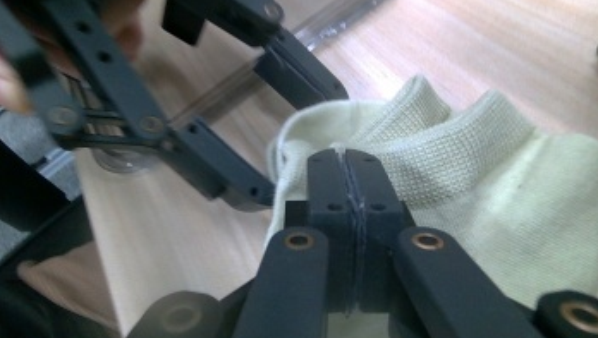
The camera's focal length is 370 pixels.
Input: Give me the depth of the point at (351, 26).
Output: 179 millimeters from the camera.
Input: Give me the depth of the pale green sock seen at (492, 201).
Output: 86 millimeters from the camera.
Input: Give me the depth of the point at (469, 151).
Output: 86 millimeters from the camera.
Input: Give me the depth of the point at (251, 45).
Output: 147 millimeters from the camera.
Input: Give me the depth of the point at (153, 175).
Output: 175 millimeters from the camera.
Input: Give me the depth of the point at (591, 122).
Output: 123 millimeters from the camera.
